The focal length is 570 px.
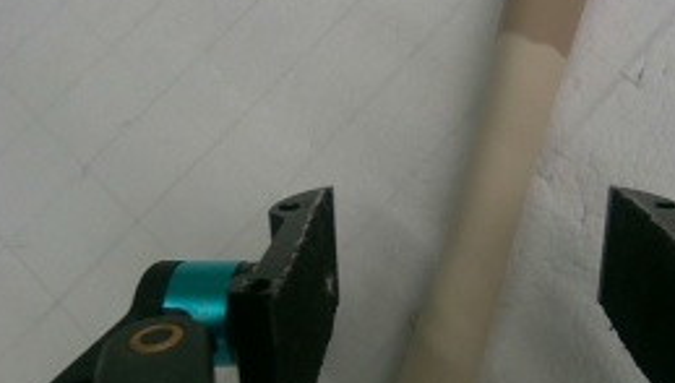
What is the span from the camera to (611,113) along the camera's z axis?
0.12 meters

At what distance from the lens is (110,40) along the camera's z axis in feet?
0.48

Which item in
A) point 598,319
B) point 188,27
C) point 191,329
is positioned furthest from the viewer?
point 188,27

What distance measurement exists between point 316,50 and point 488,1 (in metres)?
0.04

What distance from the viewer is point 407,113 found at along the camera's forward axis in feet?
0.41

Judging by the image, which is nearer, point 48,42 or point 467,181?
point 467,181

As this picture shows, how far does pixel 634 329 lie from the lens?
7.9cm

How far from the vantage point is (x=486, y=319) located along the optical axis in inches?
4.24

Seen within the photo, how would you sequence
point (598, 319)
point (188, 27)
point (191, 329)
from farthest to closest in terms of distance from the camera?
1. point (188, 27)
2. point (598, 319)
3. point (191, 329)

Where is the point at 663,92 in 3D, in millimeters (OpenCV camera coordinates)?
(70, -22, 115)

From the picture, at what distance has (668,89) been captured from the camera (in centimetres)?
11.5

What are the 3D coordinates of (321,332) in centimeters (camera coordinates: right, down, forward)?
(-0.2, 2.2, 8.7)

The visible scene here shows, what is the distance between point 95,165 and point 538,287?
0.10 meters

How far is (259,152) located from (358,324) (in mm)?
44

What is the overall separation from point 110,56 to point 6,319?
6.4 cm

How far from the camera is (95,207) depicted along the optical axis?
0.14 m

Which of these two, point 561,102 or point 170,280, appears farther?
point 561,102

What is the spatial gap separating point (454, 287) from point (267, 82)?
6.4 cm

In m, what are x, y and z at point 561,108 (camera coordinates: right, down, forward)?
(0.049, -0.018, 0.119)

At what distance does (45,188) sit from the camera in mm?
139

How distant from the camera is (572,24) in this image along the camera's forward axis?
123 mm
